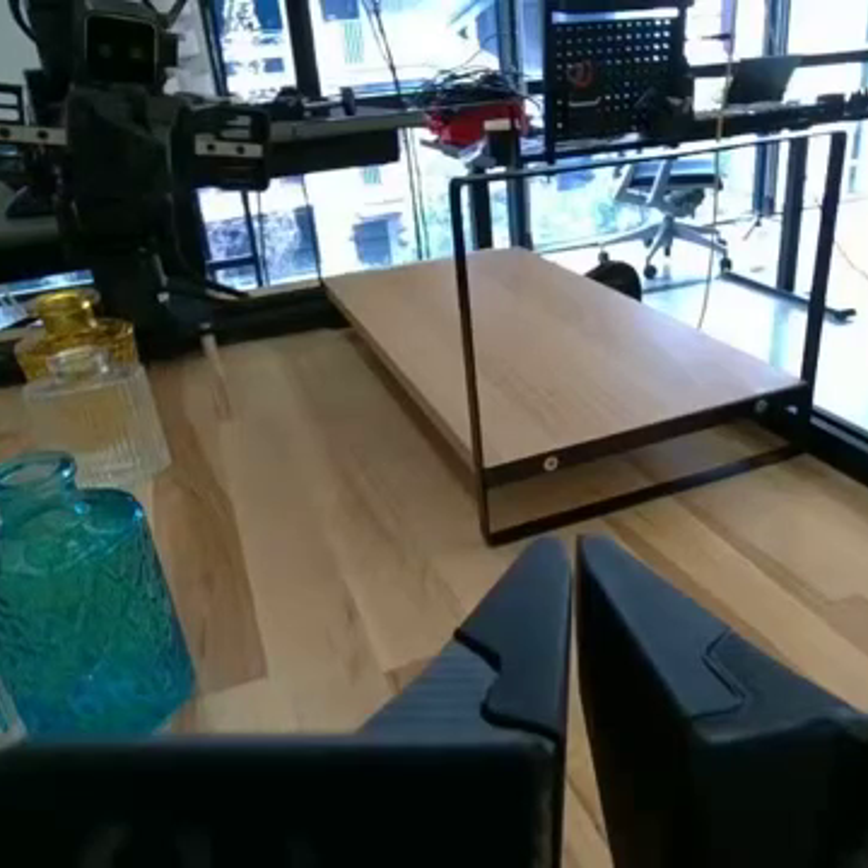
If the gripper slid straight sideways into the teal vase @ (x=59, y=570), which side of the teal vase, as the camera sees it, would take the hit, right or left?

right

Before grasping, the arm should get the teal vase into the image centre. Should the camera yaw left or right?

left

